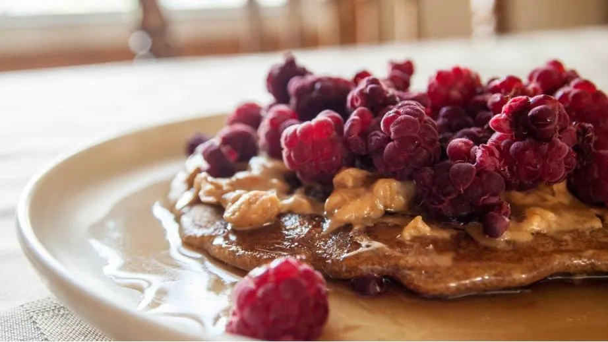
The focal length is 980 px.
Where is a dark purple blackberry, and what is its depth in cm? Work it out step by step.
Pixel: (404, 141)
Endpoints: (386, 175), (423, 107)
Size in pixels = √((423 - 386)² + (175 - 107)²) = 77 px
True size ≈ 1.9 cm
Distance = focal length · true size / size in pixels = 980 · 1.9 / 77 = 24.2 cm
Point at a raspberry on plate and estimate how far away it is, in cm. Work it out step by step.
Pixel: (531, 118)
Endpoints: (490, 120), (568, 117)
Size in pixels = √((568 - 490)² + (120 - 117)²) = 78 px
True size ≈ 1.8 cm
Distance = focal length · true size / size in pixels = 980 · 1.8 / 78 = 22.6 cm
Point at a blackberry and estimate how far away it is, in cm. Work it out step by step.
Pixel: (318, 95)
Endpoints: (291, 98), (349, 92)
Size in pixels = √((349 - 291)² + (98 - 92)²) = 58 px
True size ≈ 1.7 cm
Distance = focal length · true size / size in pixels = 980 · 1.7 / 58 = 28.7 cm
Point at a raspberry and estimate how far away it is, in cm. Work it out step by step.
Pixel: (464, 195)
Endpoints: (415, 173), (508, 214)
Size in pixels = √((508 - 415)² + (214 - 173)²) = 102 px
True size ≈ 2.4 cm
Distance = focal length · true size / size in pixels = 980 · 2.4 / 102 = 23.1 cm
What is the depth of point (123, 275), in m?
0.244
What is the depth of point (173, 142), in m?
0.362
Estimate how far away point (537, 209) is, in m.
0.242
